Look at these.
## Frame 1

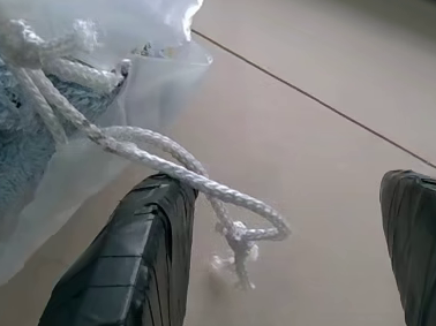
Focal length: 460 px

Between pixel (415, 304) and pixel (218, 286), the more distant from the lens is pixel (218, 286).
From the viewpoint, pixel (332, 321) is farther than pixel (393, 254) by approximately 4.6cm.
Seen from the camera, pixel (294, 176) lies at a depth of 18.5cm.
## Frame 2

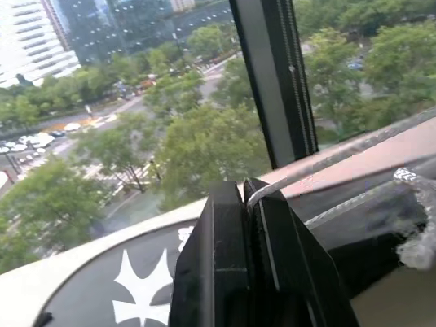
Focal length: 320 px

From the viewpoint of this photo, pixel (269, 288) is 6.0cm away.
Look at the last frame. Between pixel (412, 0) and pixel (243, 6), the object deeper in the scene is pixel (412, 0).
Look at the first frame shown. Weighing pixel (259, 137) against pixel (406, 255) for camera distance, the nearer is pixel (406, 255).
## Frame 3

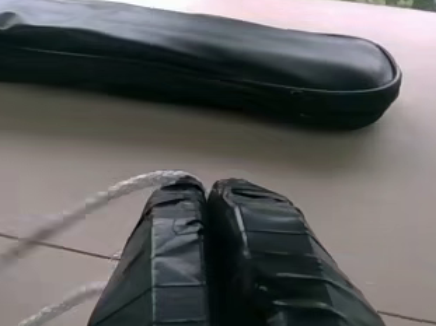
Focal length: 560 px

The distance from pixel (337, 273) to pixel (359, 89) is 30.5cm.
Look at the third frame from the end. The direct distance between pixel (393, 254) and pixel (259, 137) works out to 11.0cm.
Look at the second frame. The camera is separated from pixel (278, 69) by 85.4cm.
